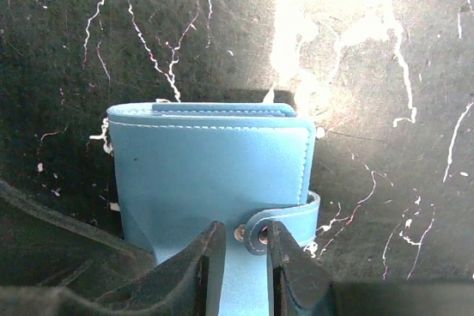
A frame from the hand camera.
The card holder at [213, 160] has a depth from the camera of 14.2 centimeters.
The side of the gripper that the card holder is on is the left.
